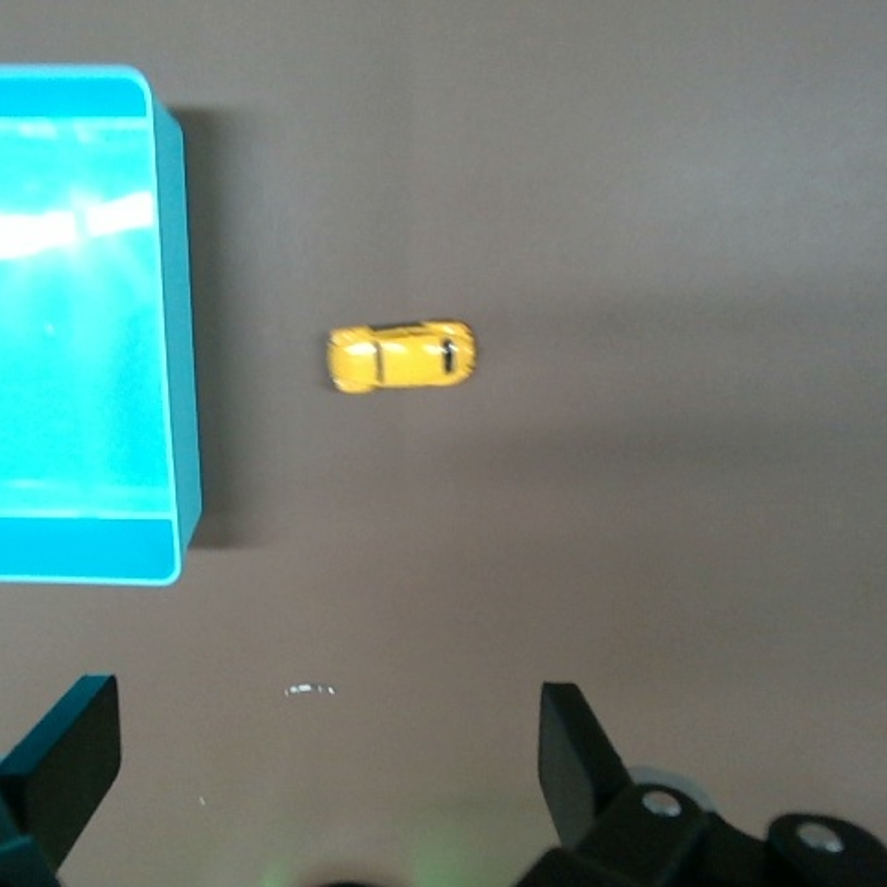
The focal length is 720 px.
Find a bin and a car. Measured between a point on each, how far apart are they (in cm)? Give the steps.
Bin: pixel (176, 331), depth ≈ 49.0 cm
Car: pixel (401, 359), depth ≈ 52.1 cm
Gap in the image plane ≈ 15.6 cm
Depth gap = 52.1 - 49.0 = 3.1 cm
Total distance = √(gap in the image plane² + depth gap²) = √(15.6² + 3.1²) = 15.9 cm
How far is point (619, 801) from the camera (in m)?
0.11
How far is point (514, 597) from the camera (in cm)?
60.2
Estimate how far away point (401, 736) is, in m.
0.64
